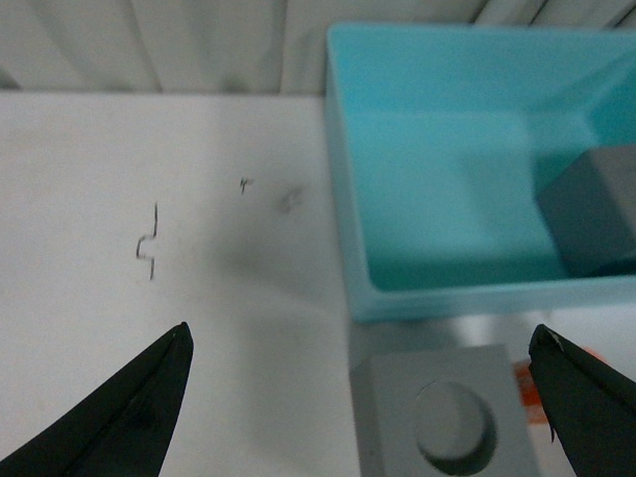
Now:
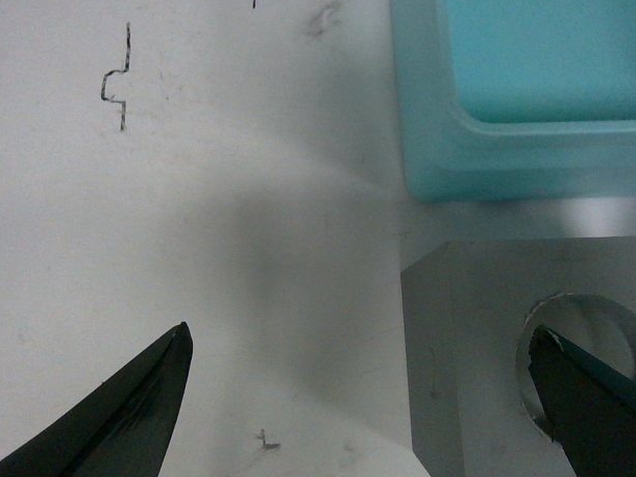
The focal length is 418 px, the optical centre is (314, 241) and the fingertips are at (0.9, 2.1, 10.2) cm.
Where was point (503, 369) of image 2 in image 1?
[406, 429]
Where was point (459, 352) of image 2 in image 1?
[381, 420]
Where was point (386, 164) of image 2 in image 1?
[336, 298]
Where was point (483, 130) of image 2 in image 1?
[387, 296]
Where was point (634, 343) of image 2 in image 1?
[483, 408]
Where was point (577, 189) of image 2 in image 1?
[460, 311]
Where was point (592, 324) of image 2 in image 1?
[458, 397]
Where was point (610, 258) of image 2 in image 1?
[466, 360]
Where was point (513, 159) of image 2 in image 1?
[409, 305]
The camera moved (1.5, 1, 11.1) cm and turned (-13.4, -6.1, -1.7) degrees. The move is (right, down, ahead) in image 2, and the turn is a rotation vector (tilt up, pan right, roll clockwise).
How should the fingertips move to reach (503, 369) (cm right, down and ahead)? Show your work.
In image 1: (406, 429)
Lens distortion: small
Corrected for the turn = (406, 429) rotated by (13.4, 6.1, 1.7) degrees = (441, 327)
Parallax in x = 441 - 503 = -62 px
Pixels from centre = 441 - 314 = 127 px
Depth = (focal length · move right - pixels from centre · move ahead) / parallax = (418 · 1.5 - 127 · 11.1) / (-62) = (627 - 1409.7) / (-62) = -782.7 / (-62) = 12.6 cm
Right of the camera = (x - centre x) · depth / focal length = (503 - 314) · 12.6 / 418 = 5.7 cm
Down from the camera = (y - centre y) · depth / focal length = (369 - 241) · 12.6 / 418 = 3.9 cm
Offset = (right, down, depth) - fingertips = (5.7, 3.9, 12.6) - (0.9, 2.1, 10.2) = (4.8, 1.8, 2.4) cm
Between the fingers? no
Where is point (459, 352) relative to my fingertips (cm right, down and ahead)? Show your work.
In image 1: (381, 420)
Lens distortion: small
Corrected for the turn = (381, 420) rotated by (13.4, 6.1, 1.7) degrees = (418, 318)
Parallax in x = 418 - 459 = -41 px
Pixels from centre = 418 - 314 = 104 px
Depth = (focal length · move right - pixels from centre · move ahead) / parallax = (418 · 1.5 - 104 · 11.1) / (-41) = (627 - 1154.4) / (-41) = -527.4 / (-41) = 12.9 cm
Right of the camera = (x - centre x) · depth / focal length = (459 - 314) · 12.9 / 418 = 4.5 cm
Down from the camera = (y - centre y) · depth / focal length = (352 - 241) · 12.9 / 418 = 3.4 cm
Offset = (right, down, depth) - fingertips = (4.5, 3.4, 12.9) - (0.9, 2.1, 10.2) = (3.6, 1.3, 2.7) cm
Between the fingers? no
